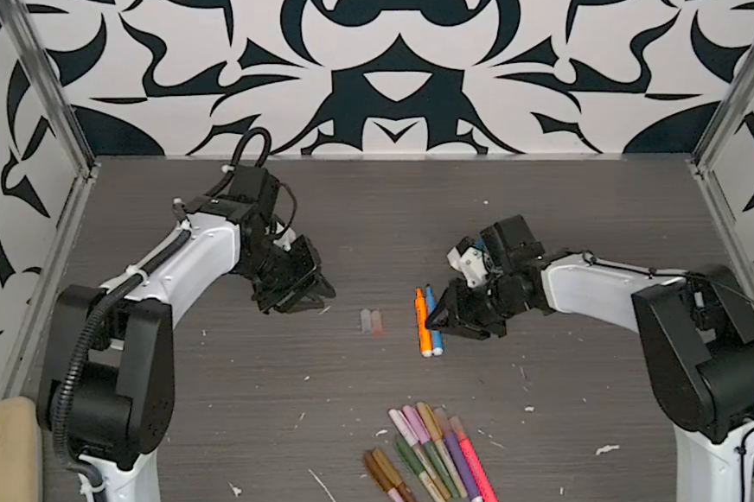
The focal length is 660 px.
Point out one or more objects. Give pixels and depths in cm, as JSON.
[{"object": "pink red highlighter pen", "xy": [473, 465], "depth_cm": 86.4}, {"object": "beige sponge block", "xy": [8, 435], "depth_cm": 86.0}, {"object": "purple highlighter pen", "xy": [452, 435], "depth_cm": 88.9}]
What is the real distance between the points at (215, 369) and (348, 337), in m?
0.201
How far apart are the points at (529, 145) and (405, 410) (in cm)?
60.2
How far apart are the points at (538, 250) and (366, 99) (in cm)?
46.8
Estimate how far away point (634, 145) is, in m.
1.260
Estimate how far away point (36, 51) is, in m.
1.067
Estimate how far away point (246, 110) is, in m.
1.190
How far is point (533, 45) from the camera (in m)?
1.100
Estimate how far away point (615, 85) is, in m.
1.155
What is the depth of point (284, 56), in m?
1.114
